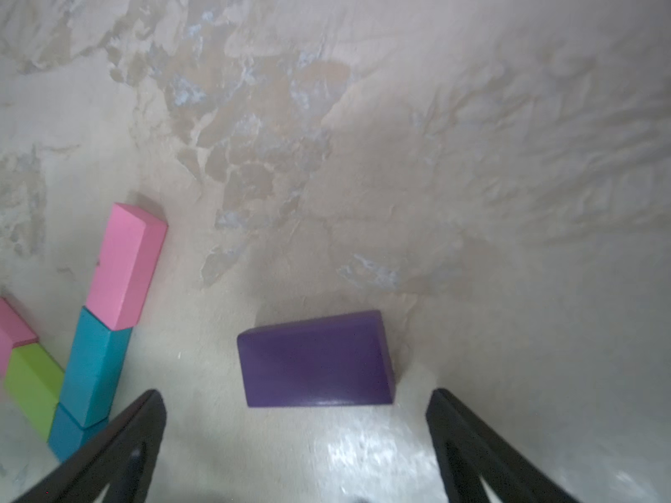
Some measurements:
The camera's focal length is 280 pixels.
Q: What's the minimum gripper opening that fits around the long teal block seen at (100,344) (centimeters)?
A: About 3.1 centimeters
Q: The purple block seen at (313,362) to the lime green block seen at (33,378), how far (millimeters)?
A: About 200 millimeters
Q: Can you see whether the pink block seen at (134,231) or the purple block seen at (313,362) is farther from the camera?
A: The pink block
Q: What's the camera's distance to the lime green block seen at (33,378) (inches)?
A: About 7.4 inches
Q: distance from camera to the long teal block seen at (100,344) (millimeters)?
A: About 160 millimeters
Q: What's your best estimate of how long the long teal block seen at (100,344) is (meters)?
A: About 0.060 meters
